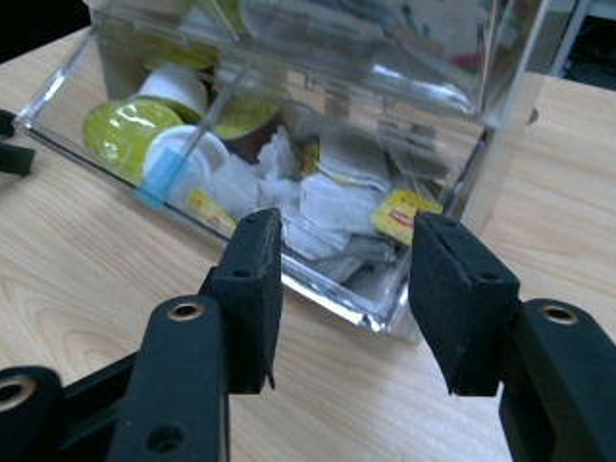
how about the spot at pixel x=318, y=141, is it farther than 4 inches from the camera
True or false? true
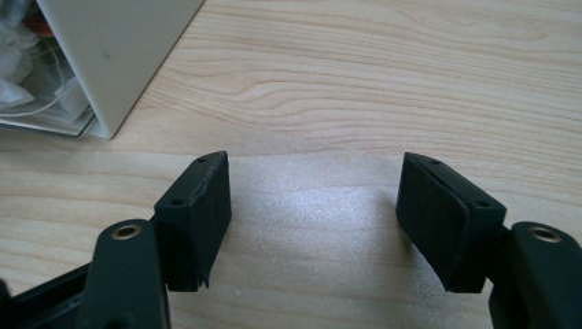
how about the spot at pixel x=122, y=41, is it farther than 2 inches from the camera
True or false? true
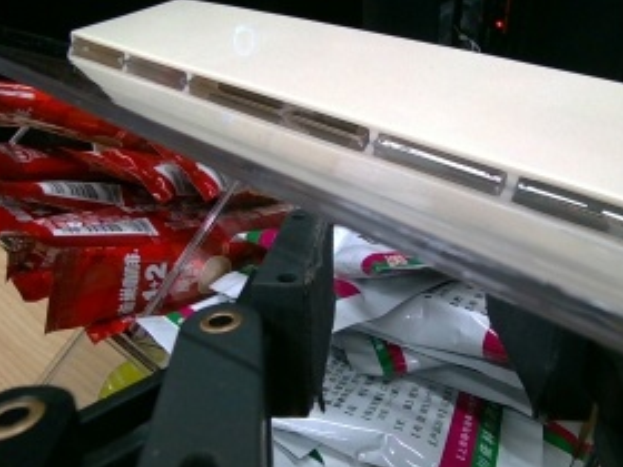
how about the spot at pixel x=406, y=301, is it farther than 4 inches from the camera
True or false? true
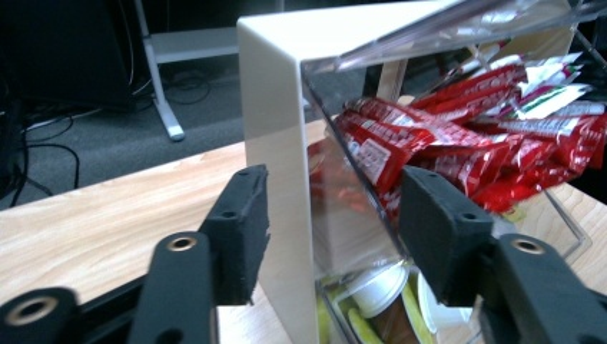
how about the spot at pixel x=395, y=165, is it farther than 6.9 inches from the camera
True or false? false
